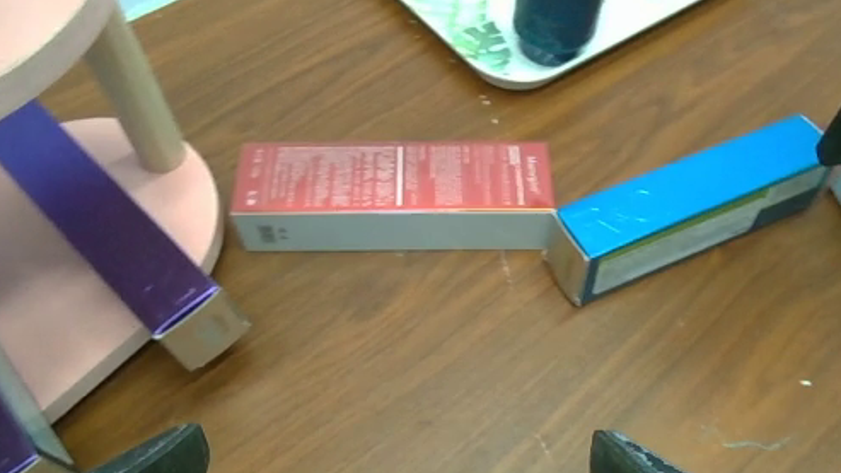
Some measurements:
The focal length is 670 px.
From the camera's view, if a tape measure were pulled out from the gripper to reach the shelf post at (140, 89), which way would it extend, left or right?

left

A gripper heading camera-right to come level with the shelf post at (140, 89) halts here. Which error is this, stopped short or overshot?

overshot

